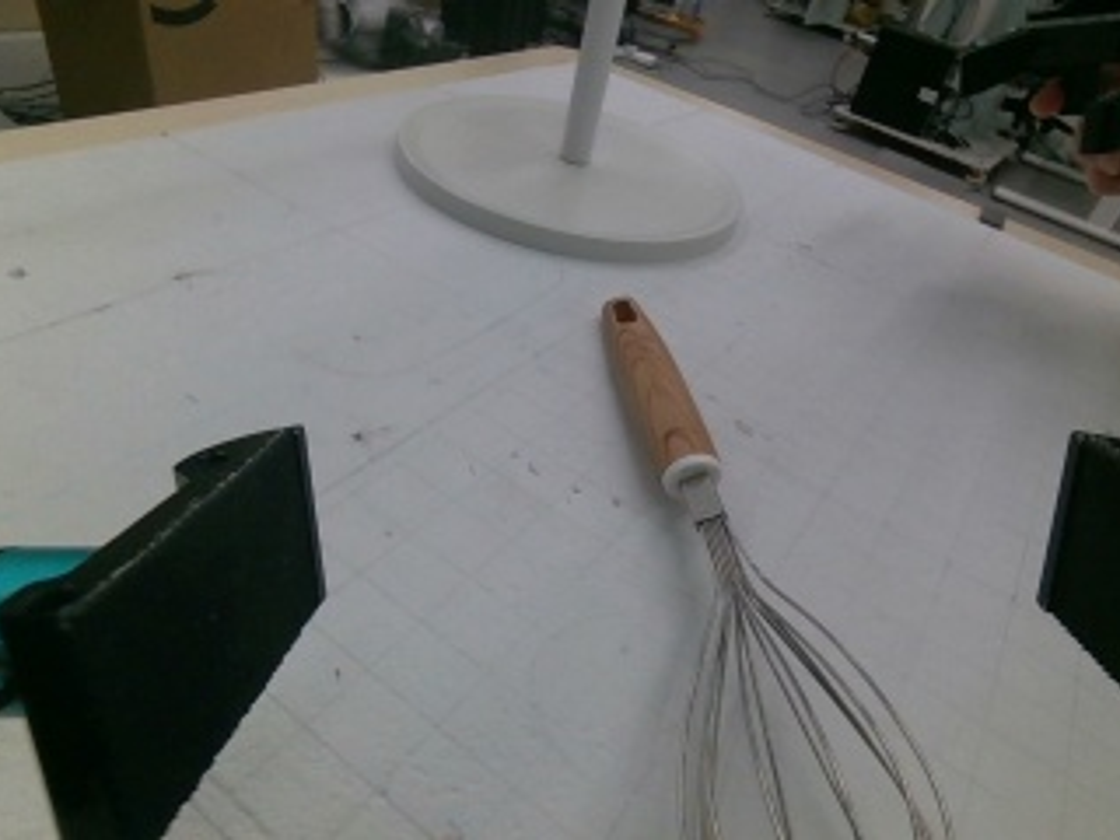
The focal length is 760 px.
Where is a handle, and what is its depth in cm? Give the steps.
Location: (649, 376)
Opposite edges: (629, 405), (683, 380)
Span in the image = √((683 - 629)² + (405 - 380)²) = 60 px
Actual span ≈ 2.2 cm
Depth = focal length · actual span / span in the image = 760 · 2.2 / 60 = 27.9 cm
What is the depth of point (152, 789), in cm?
6.2
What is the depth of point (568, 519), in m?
0.24
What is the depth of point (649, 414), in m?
0.27
